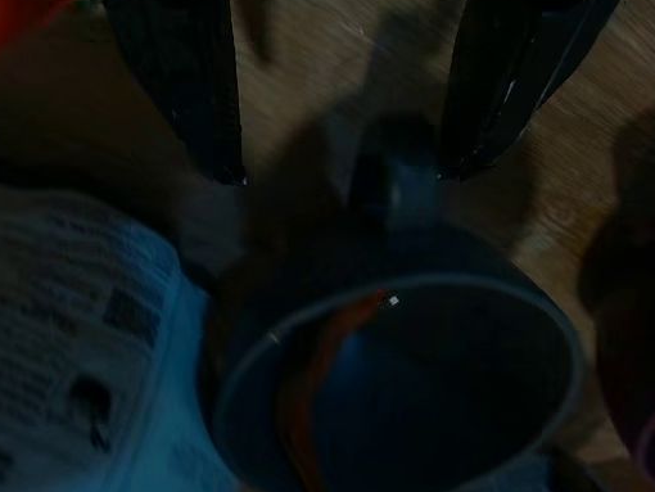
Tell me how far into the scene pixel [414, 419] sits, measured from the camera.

~177 mm.

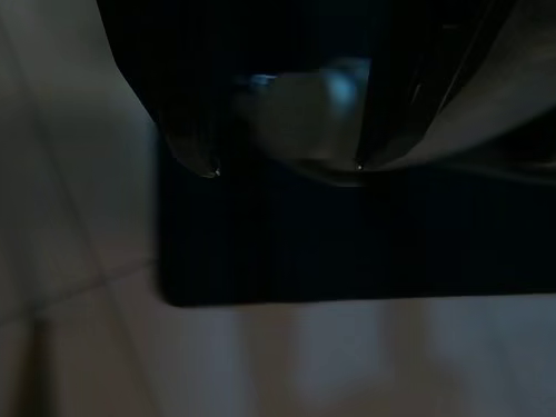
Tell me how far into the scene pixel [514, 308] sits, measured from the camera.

~899 mm.

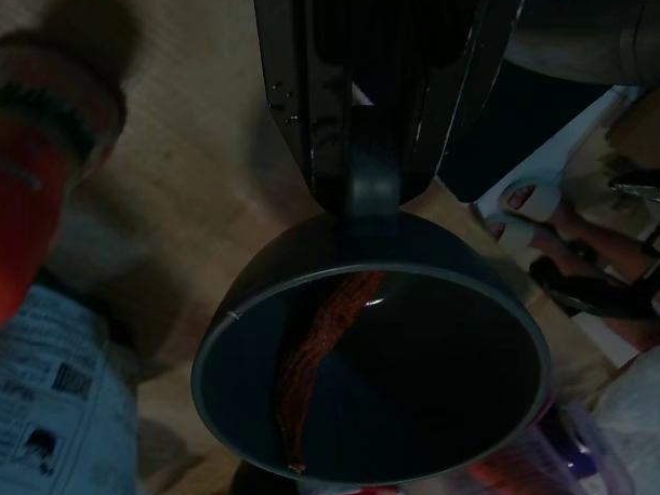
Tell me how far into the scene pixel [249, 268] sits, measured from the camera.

~106 mm.

